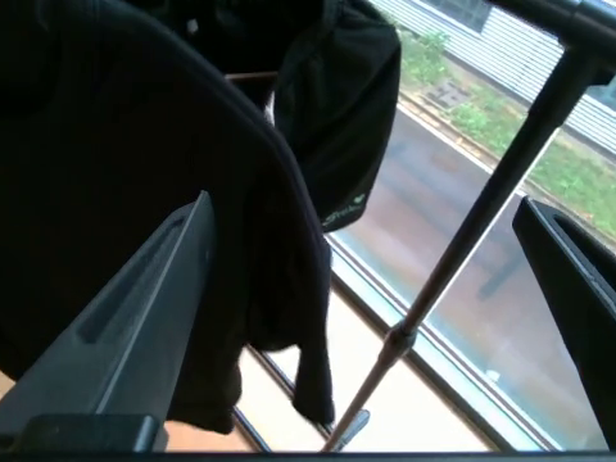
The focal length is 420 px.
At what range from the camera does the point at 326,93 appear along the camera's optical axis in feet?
1.541

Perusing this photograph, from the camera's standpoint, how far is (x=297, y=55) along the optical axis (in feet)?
1.408

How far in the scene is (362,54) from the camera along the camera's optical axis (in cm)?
44.6

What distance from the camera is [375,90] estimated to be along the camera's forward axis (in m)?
0.477

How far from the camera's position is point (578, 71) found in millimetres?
193

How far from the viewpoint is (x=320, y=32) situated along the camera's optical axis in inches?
16.74

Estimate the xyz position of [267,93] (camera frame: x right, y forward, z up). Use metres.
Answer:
(-0.043, 0.449, 0.149)

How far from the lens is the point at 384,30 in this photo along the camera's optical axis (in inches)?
17.35

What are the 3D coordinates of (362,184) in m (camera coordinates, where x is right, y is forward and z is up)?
(0.081, 0.609, 0.069)

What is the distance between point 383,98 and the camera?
19.24 inches

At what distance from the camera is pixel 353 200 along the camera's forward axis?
2.113ft
